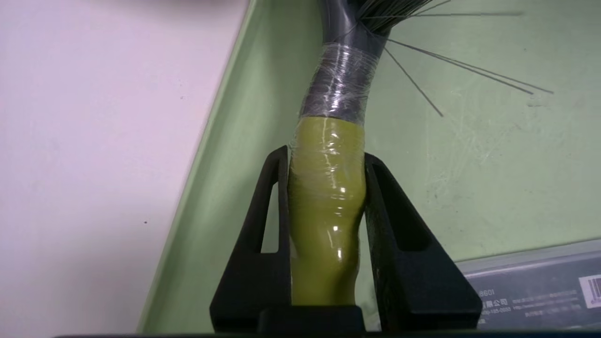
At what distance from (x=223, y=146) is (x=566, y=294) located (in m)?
0.172

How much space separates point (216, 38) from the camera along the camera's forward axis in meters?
0.163

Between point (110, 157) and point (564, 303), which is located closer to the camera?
point (564, 303)

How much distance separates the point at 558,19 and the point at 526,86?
4.2 centimetres

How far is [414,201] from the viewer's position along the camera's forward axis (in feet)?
0.497

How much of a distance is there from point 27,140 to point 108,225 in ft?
0.219

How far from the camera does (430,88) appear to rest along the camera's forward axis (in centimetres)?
15.8

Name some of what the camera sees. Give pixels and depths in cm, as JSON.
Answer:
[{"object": "case", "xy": [531, 286], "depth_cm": 13.2}]

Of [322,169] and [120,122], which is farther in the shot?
[120,122]

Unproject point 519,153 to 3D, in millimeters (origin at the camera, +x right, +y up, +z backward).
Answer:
(112, 9, -153)

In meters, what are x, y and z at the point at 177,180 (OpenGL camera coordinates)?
(-0.063, -0.005, -0.154)

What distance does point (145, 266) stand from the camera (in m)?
0.150

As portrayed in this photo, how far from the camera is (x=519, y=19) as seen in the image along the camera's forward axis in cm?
16.2

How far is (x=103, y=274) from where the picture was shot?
15.0 cm

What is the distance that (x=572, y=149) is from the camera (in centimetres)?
15.3

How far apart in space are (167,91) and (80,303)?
0.115 m

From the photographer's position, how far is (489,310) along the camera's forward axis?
132 mm

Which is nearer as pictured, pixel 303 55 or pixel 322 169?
pixel 322 169
